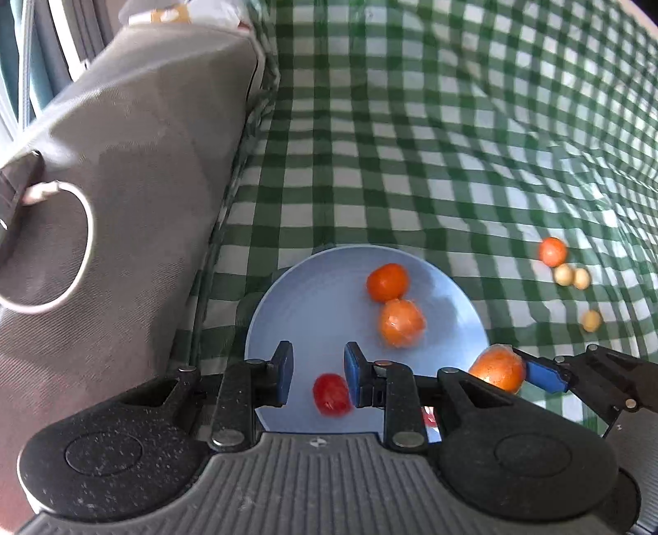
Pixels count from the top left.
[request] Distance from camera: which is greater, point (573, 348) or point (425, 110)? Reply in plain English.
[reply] I think point (425, 110).
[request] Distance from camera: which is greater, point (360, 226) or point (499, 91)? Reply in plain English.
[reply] I think point (499, 91).
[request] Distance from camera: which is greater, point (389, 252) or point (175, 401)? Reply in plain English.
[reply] I think point (389, 252).
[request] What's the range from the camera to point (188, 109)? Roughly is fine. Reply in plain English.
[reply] Around 8 inches.
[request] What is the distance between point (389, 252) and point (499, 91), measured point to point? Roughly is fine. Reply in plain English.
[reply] roughly 17 inches
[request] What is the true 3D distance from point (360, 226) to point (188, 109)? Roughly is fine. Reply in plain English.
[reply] Roughly 8 inches.
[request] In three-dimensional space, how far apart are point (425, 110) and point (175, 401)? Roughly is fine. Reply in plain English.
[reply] 20 inches
